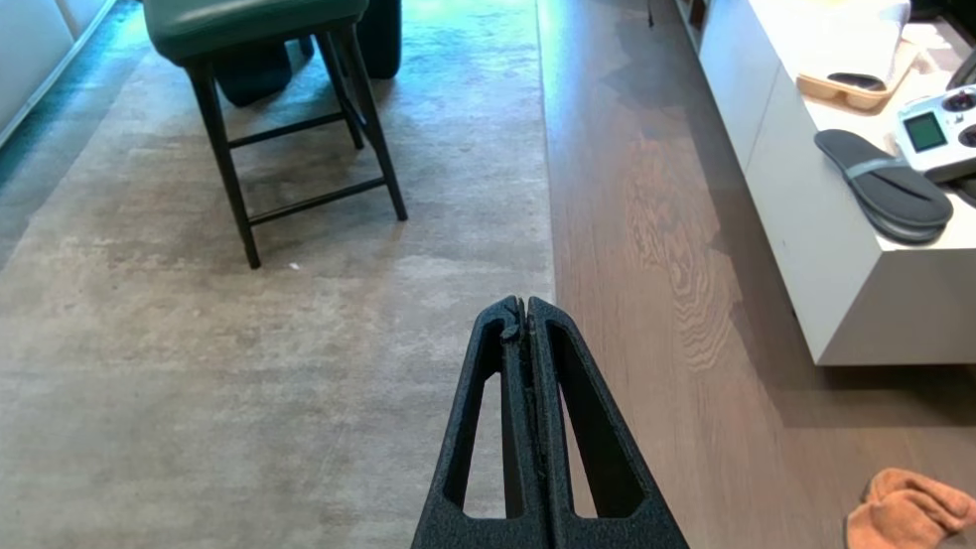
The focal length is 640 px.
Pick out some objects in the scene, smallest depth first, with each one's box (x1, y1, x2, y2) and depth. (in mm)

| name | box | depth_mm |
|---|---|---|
| gray slipper | [814, 129, 953, 244] | 968 |
| beige tray | [796, 41, 921, 111] | 1228 |

